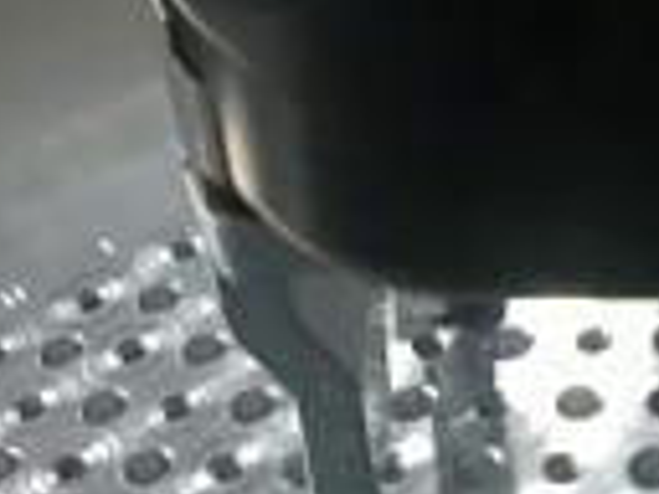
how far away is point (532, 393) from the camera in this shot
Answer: Estimated at 24.4 cm.
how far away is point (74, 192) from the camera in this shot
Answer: Estimated at 32.6 cm.
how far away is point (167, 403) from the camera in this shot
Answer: Estimated at 26.9 cm.
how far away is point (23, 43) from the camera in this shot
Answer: Estimated at 182.0 cm.
